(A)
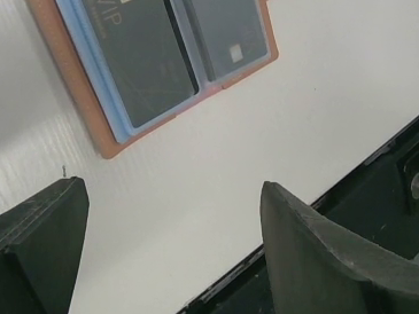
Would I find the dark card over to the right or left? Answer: left
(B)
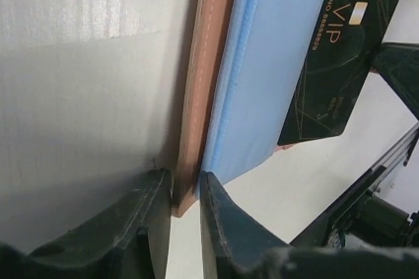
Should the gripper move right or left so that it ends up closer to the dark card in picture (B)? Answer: right
